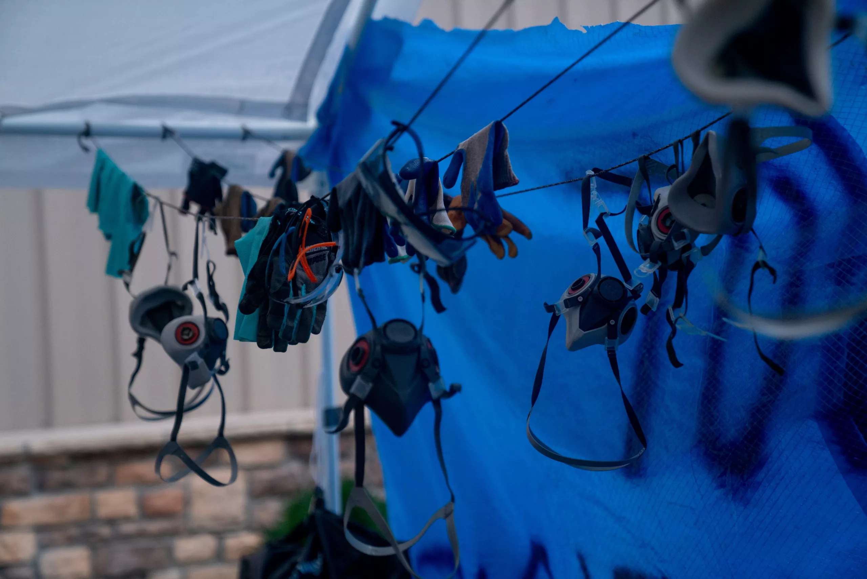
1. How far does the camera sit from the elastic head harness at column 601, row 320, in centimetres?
The z-distance from the camera to the elastic head harness at column 601, row 320 is 106.3 cm.
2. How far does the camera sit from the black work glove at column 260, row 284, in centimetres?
The z-distance from the camera to the black work glove at column 260, row 284 is 124.4 cm.
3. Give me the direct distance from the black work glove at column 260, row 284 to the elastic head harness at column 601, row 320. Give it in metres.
Taking depth into account, the black work glove at column 260, row 284 and the elastic head harness at column 601, row 320 are 0.522 m apart.
